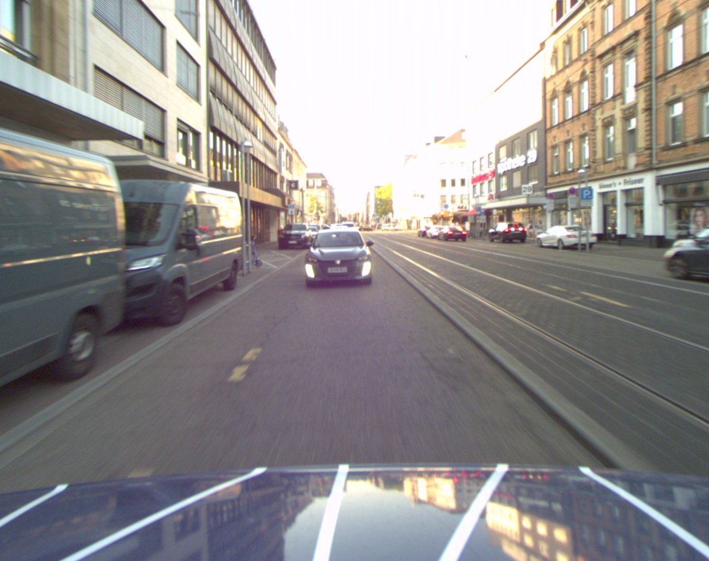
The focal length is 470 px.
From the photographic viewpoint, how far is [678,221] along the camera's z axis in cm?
2718

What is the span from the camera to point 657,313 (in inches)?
325

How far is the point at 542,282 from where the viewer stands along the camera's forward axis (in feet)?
40.3

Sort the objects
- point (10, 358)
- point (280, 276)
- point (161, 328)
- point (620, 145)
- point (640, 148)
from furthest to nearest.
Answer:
point (620, 145) > point (640, 148) > point (280, 276) > point (161, 328) > point (10, 358)

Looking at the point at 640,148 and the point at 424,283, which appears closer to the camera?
the point at 424,283

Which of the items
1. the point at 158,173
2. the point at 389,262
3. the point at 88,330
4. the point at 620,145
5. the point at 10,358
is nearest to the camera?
the point at 10,358

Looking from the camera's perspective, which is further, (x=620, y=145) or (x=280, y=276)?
(x=620, y=145)

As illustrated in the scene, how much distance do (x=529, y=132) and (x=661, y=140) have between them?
17954 mm

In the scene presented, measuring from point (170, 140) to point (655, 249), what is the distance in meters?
24.3

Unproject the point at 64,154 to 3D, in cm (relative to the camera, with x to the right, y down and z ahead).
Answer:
(-680, -297, 1056)

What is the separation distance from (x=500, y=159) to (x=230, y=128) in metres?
32.8

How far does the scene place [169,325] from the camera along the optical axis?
7.47 m

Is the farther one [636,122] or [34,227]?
[636,122]

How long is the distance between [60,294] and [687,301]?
1036 cm

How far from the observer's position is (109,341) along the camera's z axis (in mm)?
5713

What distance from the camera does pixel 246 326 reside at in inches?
318

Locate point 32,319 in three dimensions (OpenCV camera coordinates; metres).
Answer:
(-2.82, 0.33, 4.09)

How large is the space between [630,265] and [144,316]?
17.4 metres

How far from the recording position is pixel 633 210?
2775 cm

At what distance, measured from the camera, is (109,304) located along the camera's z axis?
214 inches

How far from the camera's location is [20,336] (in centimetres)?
395

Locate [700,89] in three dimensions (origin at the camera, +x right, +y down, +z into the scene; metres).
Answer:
(15.90, -8.85, 21.15)

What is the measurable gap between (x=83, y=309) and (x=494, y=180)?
5150cm
